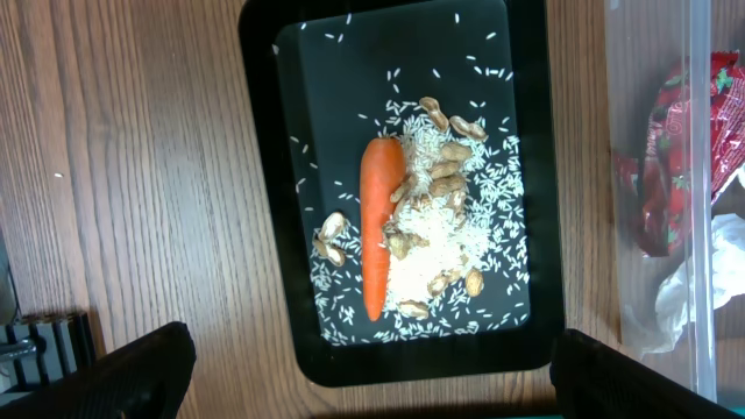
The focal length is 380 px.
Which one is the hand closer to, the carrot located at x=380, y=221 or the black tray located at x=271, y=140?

the carrot

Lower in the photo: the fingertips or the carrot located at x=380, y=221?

the fingertips

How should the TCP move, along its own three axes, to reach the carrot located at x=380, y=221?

right 0.005 m, down 0.050 m and forward 0.161 m

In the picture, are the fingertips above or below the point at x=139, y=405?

above

